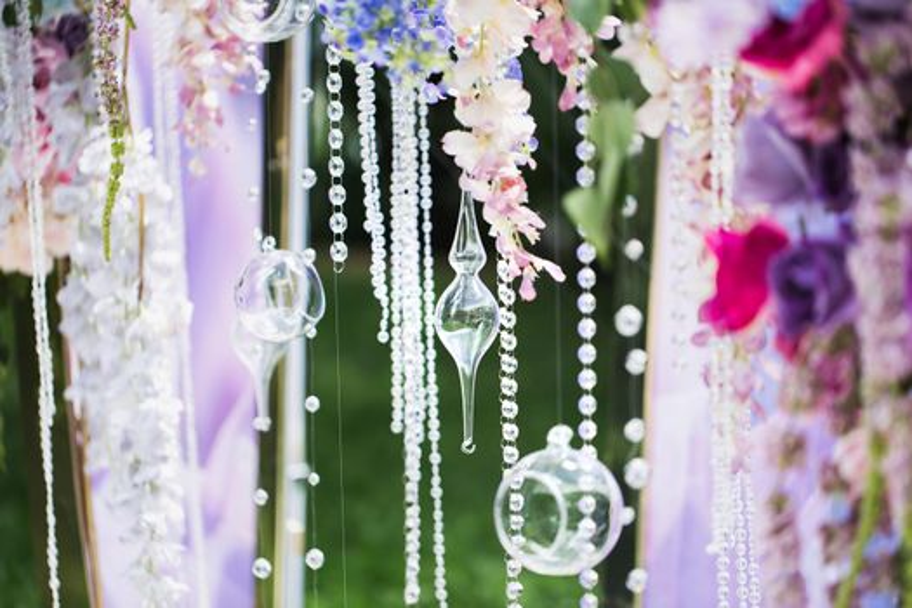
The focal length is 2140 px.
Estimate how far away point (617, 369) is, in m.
1.62
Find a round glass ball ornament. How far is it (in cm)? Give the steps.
Pixel: (558, 509)
Opposite edges: (556, 575), (561, 426)
Span in the image = √((561 - 556)² + (575 - 426)²) = 149 px
True span ≈ 9.3 cm
Distance = focal length · true span / span in the image = 2140 · 9.3 / 149 = 133.6 cm
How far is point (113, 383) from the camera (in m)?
1.65
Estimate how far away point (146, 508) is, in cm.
164.5
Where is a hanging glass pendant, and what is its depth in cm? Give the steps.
Pixel: (466, 315)
Opposite edges: (466, 193), (466, 450)
Span in the image = 450 - 193 = 257 px
True span ≈ 17.0 cm
Distance = focal length · true span / span in the image = 2140 · 17.0 / 257 = 141.6 cm
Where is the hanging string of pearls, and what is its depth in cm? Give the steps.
Pixel: (372, 186)
Opposite edges: (362, 61), (383, 343)
Span in the image = √((383 - 362)² + (343 - 61)²) = 283 px
True span ≈ 19.5 cm
Distance = focal length · true span / span in the image = 2140 · 19.5 / 283 = 147.5 cm
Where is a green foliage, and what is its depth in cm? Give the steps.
Pixel: (608, 174)
Opposite edges: (600, 257), (619, 101)
Span in the image = √((619 - 600)² + (257 - 101)²) = 157 px
True span ≈ 10.8 cm
Distance = focal length · true span / span in the image = 2140 · 10.8 / 157 = 147.2 cm
